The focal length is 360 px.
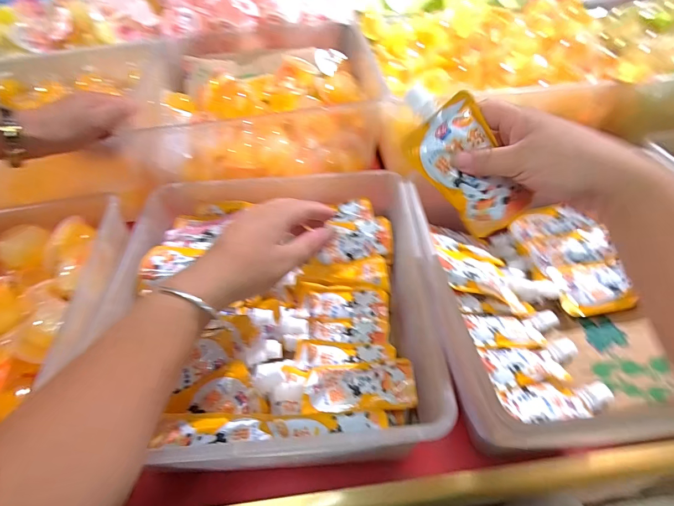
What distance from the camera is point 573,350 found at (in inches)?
14.65

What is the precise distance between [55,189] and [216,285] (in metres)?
0.423

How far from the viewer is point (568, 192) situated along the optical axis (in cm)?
23.6

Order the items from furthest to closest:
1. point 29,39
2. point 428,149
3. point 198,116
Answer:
1. point 29,39
2. point 198,116
3. point 428,149

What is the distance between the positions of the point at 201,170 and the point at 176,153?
0.107 ft

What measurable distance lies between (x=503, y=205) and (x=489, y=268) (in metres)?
0.151

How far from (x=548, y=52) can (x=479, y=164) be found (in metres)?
0.294

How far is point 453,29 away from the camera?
1.777 ft

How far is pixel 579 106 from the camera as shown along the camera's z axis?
16.76 inches

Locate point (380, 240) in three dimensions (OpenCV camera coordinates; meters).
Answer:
(0.052, -0.015, 0.429)

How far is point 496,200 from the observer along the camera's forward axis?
11.06 inches

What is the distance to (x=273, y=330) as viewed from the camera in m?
0.398

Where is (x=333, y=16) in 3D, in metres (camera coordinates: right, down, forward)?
(-0.006, -0.390, 0.596)

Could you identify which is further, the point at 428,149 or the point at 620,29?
the point at 620,29

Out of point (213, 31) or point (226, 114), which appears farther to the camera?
point (213, 31)

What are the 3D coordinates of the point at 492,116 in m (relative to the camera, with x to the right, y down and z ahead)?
(0.117, -0.102, 0.270)

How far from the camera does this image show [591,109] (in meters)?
0.431

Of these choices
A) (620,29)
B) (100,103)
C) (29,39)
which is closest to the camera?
(100,103)

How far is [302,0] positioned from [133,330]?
60.6 centimetres

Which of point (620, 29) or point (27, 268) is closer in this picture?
point (27, 268)

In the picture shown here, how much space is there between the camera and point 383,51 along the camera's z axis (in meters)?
0.532

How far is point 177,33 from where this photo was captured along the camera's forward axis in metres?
0.574
